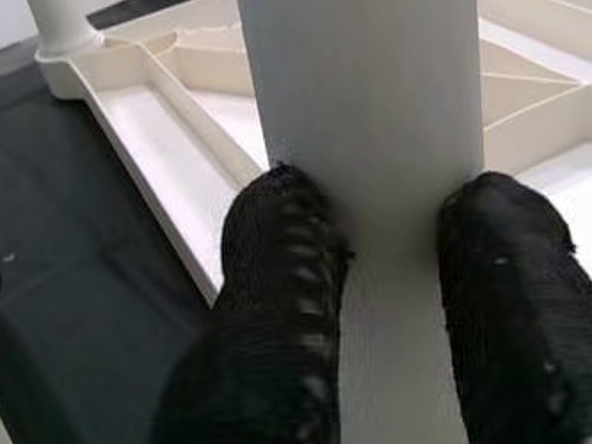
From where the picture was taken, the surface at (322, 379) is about 2.6 inches away.
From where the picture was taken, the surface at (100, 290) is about 12.8 inches away.
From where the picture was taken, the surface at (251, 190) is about 3.7 inches away.
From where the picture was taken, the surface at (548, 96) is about 12.2 inches away.
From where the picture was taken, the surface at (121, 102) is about 17.8 inches away.
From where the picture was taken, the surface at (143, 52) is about 17.9 inches away.
